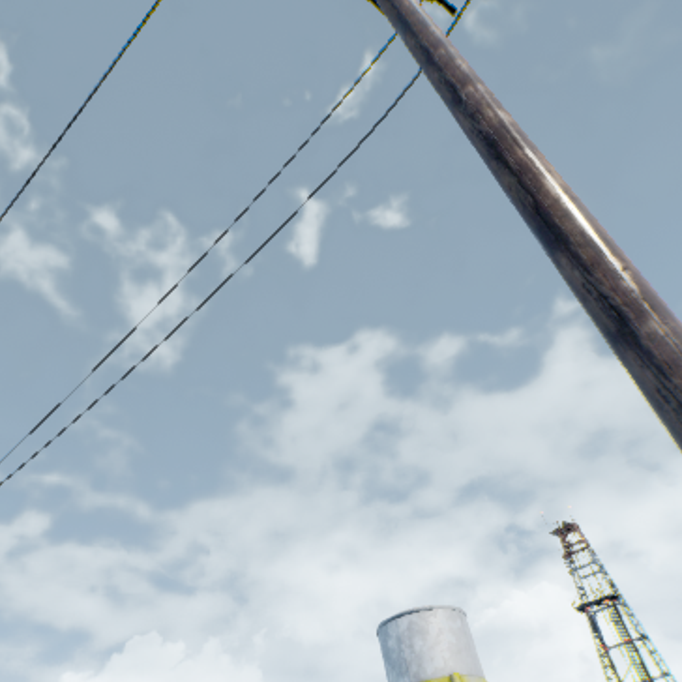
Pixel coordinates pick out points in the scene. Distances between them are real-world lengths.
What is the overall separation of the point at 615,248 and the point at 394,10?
2810 millimetres

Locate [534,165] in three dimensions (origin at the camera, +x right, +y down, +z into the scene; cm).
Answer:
(81, -73, 273)

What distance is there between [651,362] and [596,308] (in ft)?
1.01

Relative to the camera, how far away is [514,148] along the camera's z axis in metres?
2.85

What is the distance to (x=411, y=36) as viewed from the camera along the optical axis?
3.98 meters

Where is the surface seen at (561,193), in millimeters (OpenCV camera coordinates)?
(862, -575, 2562)

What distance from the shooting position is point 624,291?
2.14 m

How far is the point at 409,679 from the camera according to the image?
79.5ft

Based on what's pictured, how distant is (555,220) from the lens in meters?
2.49

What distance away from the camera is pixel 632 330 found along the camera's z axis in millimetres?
2054

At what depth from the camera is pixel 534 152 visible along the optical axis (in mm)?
2806

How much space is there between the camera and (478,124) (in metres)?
3.10

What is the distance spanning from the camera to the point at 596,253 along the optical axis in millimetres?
2292

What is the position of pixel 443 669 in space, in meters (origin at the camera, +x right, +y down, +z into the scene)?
(4.09, 13.58, 24.09)

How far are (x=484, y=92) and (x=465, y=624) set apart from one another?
27343mm
